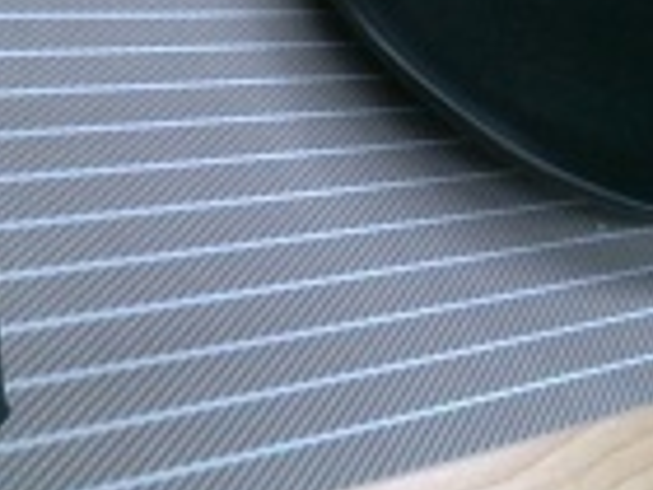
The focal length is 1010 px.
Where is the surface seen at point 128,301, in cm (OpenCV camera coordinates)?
(-4.5, 1.2, 22.7)

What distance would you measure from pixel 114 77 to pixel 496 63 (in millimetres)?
122

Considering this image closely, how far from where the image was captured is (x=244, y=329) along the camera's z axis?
0.770 ft

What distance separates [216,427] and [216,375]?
0.01m

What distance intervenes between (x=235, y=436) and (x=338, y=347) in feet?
0.12

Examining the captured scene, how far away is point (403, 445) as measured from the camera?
0.24 meters

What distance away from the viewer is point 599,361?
10.73 inches

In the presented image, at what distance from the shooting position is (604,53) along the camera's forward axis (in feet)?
1.12

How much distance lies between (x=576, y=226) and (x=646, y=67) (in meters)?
0.08

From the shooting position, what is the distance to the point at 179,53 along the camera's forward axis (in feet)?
0.89

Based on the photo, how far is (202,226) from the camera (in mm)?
245

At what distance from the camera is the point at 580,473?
25.1 cm

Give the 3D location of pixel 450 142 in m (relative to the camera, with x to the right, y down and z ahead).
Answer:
(0.036, -0.030, 0.294)

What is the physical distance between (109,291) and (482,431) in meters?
0.10

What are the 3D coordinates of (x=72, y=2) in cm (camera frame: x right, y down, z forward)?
(-6.9, -6.5, 26.7)

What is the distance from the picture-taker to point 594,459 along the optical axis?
0.836 ft

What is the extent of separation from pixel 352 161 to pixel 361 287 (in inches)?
1.55

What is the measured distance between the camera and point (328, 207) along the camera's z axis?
0.866ft
